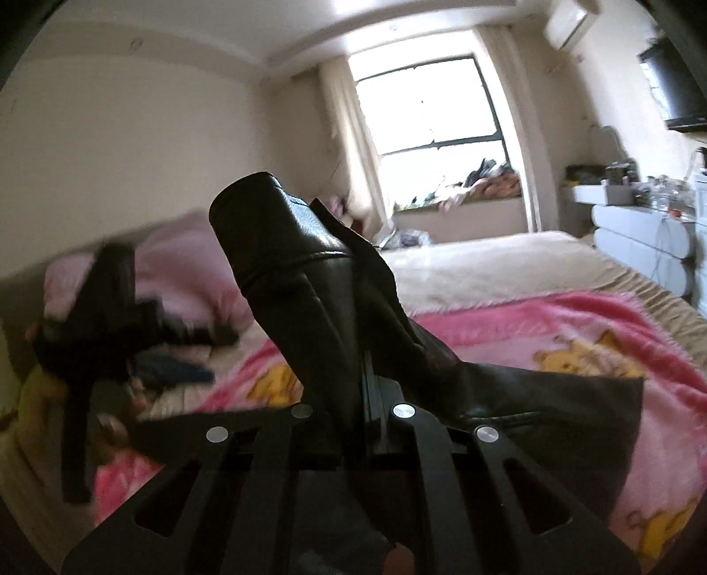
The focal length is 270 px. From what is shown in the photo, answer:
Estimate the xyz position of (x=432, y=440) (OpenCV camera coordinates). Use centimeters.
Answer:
(2.3, 4.2, 6.6)

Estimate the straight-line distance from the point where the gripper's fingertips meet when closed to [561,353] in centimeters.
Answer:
46.4

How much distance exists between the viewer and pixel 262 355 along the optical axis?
2.337ft

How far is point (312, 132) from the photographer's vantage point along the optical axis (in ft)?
8.807

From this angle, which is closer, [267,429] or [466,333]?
[267,429]

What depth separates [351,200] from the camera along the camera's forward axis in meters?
2.562

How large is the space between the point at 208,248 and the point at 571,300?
3.474 ft

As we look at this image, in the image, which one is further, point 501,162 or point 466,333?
point 501,162

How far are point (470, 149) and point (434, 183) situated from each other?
73.0 cm

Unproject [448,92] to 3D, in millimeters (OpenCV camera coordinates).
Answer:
(1198, -2438, 2528)

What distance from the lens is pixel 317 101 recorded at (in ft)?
8.351

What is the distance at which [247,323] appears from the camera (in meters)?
0.982

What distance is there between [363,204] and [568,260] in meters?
2.061

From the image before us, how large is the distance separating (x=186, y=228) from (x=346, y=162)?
2.063 meters

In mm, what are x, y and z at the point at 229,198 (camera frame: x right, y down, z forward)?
(-53, -40, 105)

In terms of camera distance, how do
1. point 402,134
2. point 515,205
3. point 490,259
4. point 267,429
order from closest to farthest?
point 267,429 < point 490,259 < point 515,205 < point 402,134

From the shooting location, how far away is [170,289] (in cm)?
68.7

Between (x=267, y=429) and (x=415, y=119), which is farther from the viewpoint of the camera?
(x=415, y=119)

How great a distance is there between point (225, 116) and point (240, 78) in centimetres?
56.7

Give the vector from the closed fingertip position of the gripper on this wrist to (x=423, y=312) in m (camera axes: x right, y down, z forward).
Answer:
(0.207, 0.027, 0.630)

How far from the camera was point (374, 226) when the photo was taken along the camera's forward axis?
2605mm

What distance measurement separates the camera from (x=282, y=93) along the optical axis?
2.616m

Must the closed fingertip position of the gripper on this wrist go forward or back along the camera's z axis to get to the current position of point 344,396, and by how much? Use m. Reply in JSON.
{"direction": "back", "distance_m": 0.038}

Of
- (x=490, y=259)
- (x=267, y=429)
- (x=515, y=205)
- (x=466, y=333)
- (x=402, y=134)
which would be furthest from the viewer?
(x=402, y=134)

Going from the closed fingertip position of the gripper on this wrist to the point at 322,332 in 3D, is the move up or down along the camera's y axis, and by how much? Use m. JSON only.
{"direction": "up", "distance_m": 0.021}

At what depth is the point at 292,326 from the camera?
99 millimetres

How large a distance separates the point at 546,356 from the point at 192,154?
2546 millimetres
